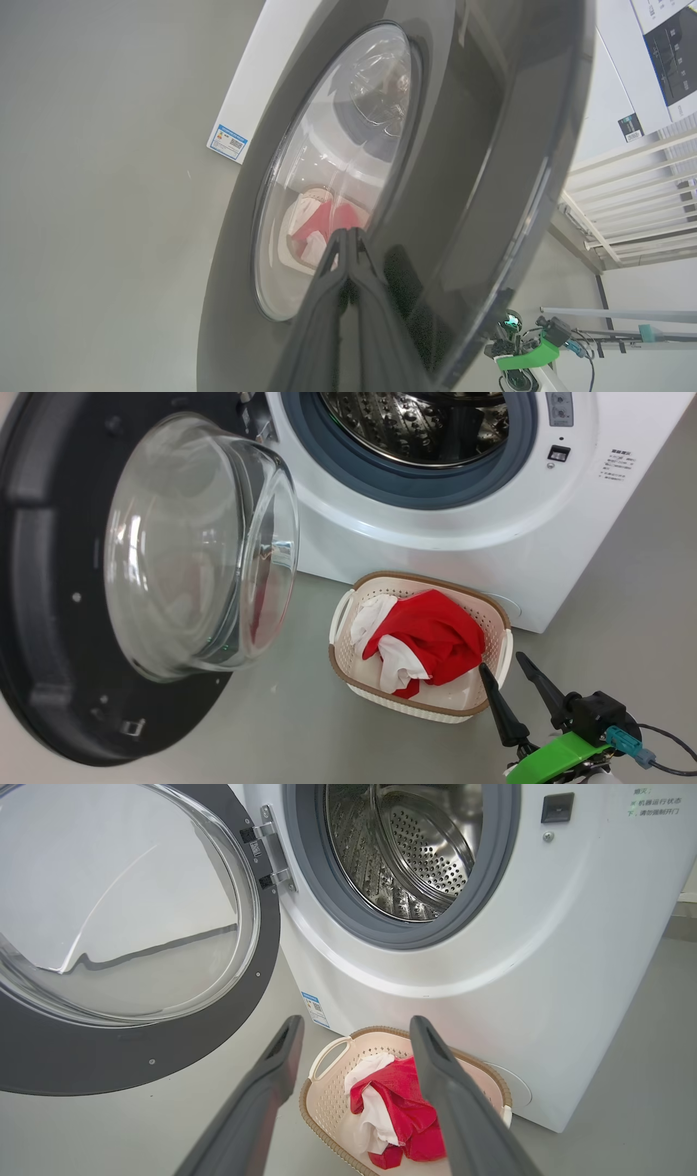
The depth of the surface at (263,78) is 0.488 m.
